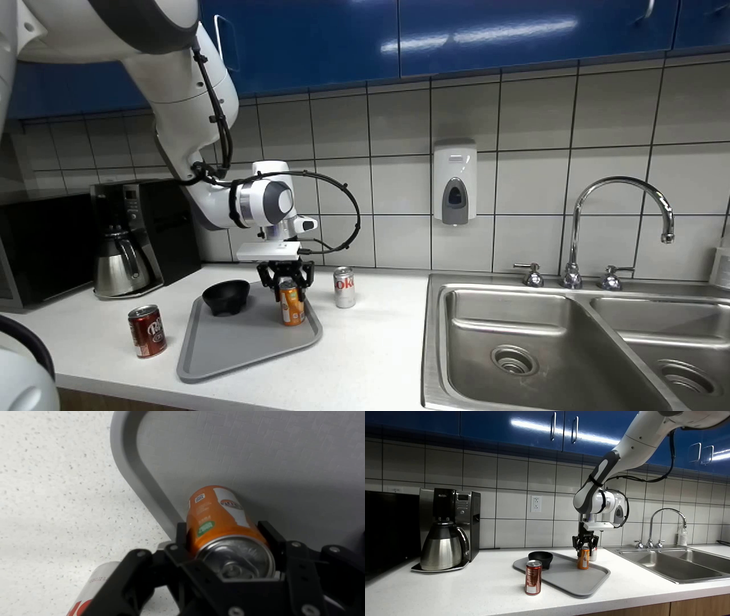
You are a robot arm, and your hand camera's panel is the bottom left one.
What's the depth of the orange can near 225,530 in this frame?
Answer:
roughly 12.9 cm
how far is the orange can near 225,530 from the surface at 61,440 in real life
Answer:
roughly 18.1 cm
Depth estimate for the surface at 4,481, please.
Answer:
roughly 21.8 cm
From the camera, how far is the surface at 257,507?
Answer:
roughly 22.6 cm
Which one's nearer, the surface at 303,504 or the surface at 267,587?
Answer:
the surface at 267,587
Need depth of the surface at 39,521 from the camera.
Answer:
roughly 23.6 cm
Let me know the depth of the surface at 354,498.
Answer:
roughly 22.2 cm
